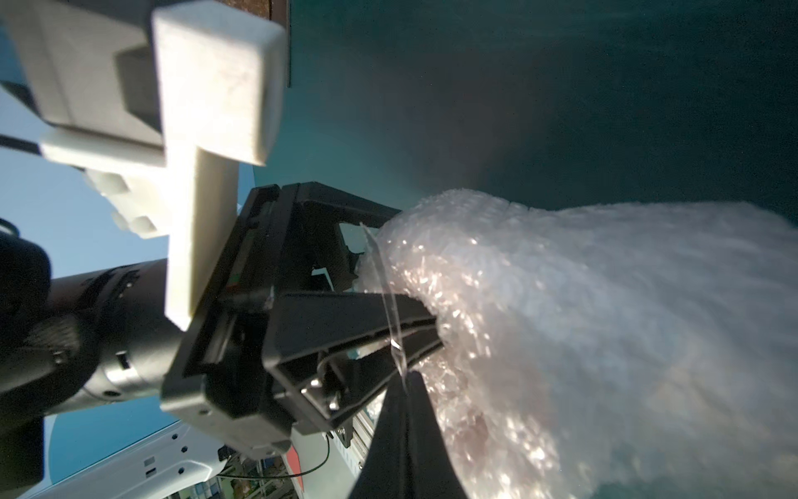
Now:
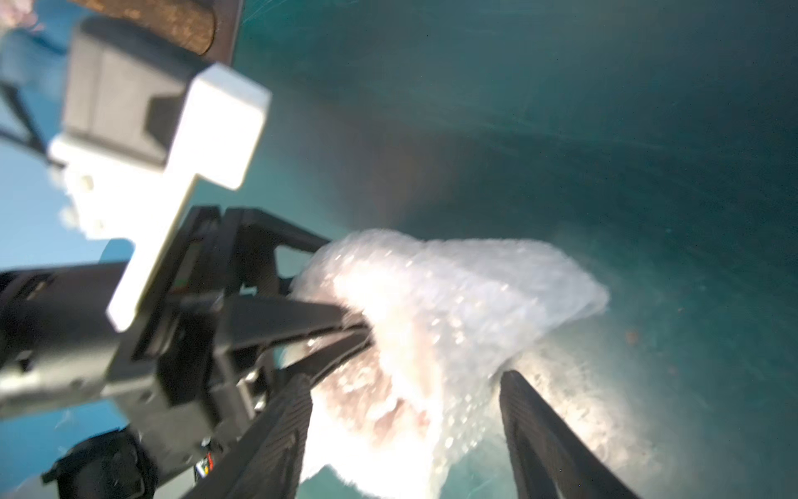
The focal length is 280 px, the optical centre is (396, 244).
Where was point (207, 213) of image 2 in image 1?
[268, 193]
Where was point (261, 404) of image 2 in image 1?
[334, 405]
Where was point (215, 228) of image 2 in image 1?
[271, 211]
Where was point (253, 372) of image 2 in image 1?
[316, 379]
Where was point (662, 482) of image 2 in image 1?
out of view
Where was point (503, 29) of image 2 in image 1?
out of view
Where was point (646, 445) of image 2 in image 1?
out of view
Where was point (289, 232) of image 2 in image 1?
[350, 205]
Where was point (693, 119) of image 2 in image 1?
out of view
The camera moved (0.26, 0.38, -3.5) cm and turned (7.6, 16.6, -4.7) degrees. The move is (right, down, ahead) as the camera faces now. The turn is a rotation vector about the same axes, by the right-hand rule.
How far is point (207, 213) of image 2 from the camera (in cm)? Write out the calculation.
Match in image 1: (268, 193)
Lens distortion: small
Corrected for the turn = (268, 193) rotated by (-7.6, -16.6, 4.7) degrees = (160, 209)
Parallax in x = 160 - 207 = -47 px
Pixels from centre = 160 - 396 = -236 px
Depth = (focal length * move right - pixels from centre * move ahead) / parallax = (280 * 0.26 - (-236) * (-3.5)) / (-47) = (72.8 - 826) / (-47) = -753.2 / (-47) = 16.0 cm
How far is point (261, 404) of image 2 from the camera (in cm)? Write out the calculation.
Match in image 1: (334, 405)
Lens distortion: small, but non-square pixels can throw off triangulation
Estimated depth: about 12.2 cm
